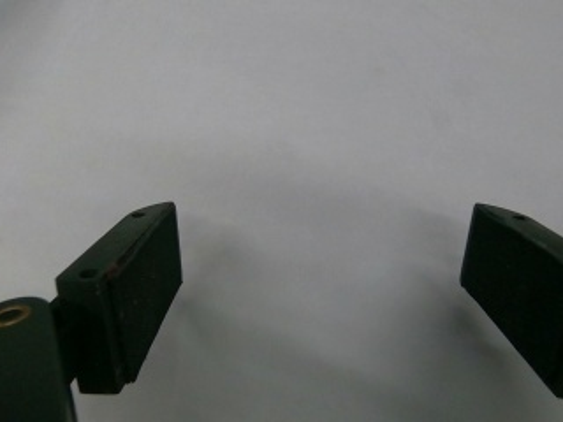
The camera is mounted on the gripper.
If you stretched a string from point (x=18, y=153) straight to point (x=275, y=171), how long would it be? ~87 mm
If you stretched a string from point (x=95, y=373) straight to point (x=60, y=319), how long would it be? ~10 mm
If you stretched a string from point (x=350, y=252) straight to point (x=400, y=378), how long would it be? ~36 mm
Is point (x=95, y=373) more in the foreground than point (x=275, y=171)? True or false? True
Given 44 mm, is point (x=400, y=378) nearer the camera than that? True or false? False
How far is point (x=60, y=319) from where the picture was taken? ~61 mm
